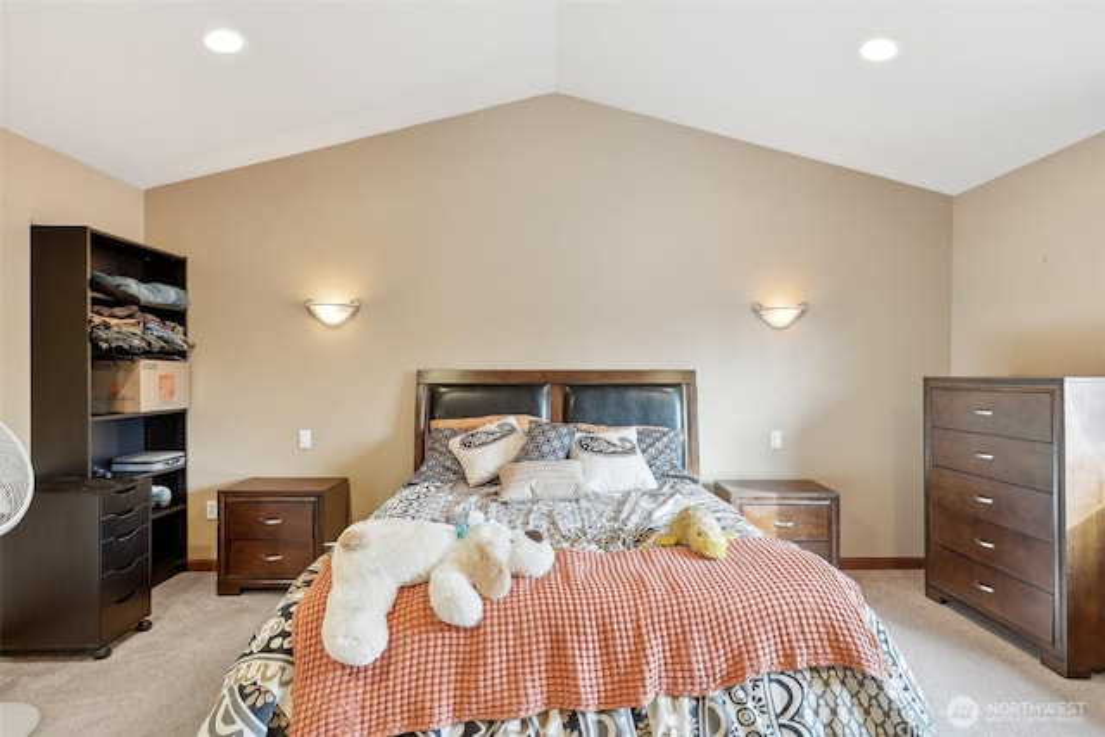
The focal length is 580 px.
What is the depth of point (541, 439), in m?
3.096
